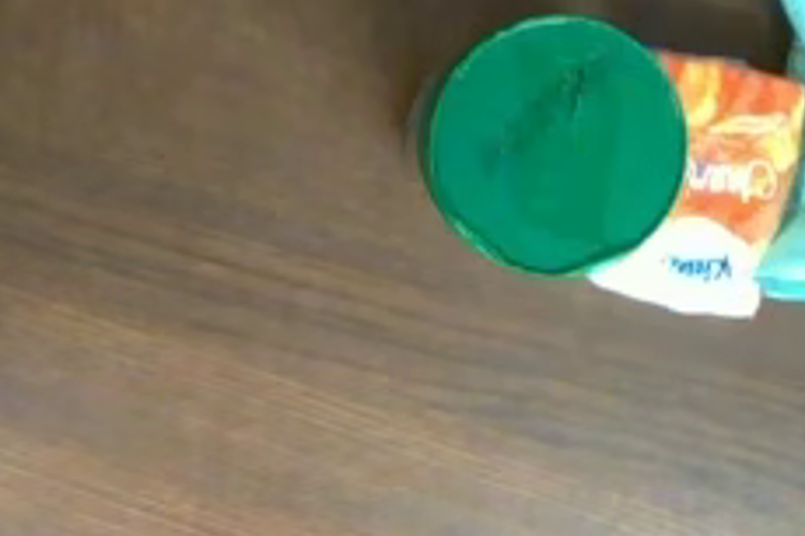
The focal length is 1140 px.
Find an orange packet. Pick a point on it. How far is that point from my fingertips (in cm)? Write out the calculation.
Where the fingertips would meet: at (381, 517), depth ≈ 9.5 cm
Orange packet: at (694, 268), depth ≈ 34.2 cm
Ahead = object depth − fingertip depth = 34.2 − 9.5 = 24.7 cm
Right of the fingertips ≈ 9.2 cm
Down from the fingertips ≈ 1.2 cm
Straight-line distance = √(ahead² + right² + down²) = √(24.7² + 9.2² + 1.2²) = 26.4 cm
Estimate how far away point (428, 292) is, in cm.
37.0
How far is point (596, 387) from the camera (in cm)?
37.2
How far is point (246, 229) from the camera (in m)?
0.368
